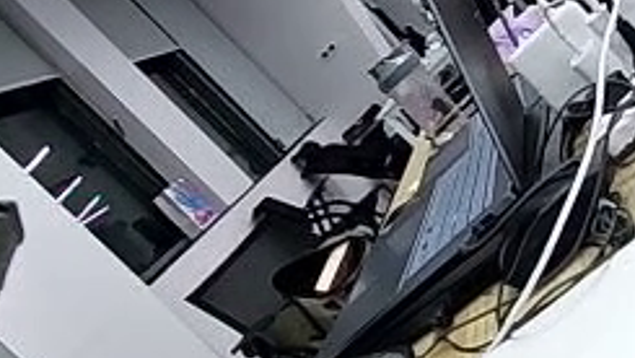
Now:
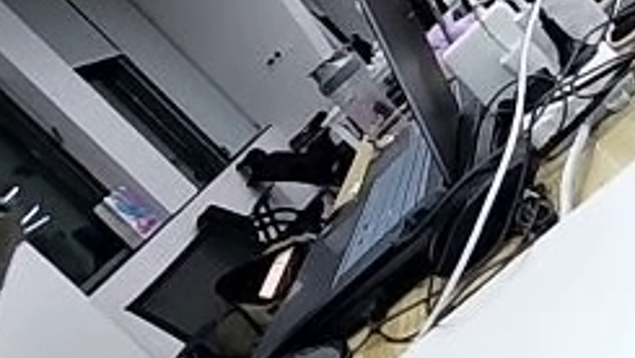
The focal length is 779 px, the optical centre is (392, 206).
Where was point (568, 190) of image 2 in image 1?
out of view
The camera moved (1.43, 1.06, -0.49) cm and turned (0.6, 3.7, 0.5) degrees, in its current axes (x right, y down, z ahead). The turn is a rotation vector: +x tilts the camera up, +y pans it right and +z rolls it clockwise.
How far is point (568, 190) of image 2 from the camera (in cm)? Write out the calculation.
Match in image 1: out of view, so can't triangulate
Depth by eye ≈ 51.9 cm
